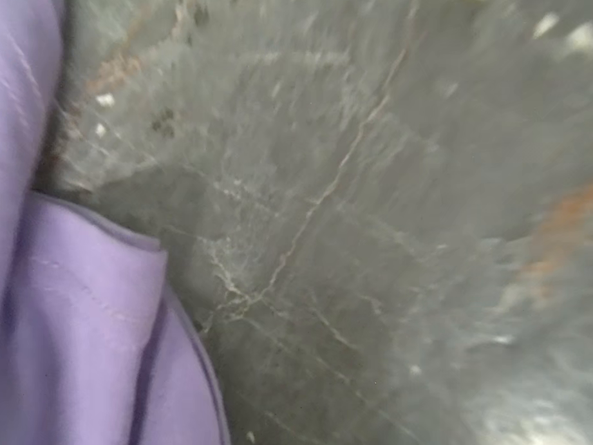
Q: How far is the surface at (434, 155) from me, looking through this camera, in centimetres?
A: 10.1 centimetres, roughly.
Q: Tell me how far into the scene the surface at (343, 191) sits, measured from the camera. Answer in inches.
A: Somewhere near 4.0 inches.
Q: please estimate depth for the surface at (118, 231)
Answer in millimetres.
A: It's roughly 105 millimetres from the lens.
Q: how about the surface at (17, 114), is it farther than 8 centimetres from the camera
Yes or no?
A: Yes.
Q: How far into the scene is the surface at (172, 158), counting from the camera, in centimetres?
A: 10.6 centimetres.
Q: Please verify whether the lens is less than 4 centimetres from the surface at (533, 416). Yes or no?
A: No.
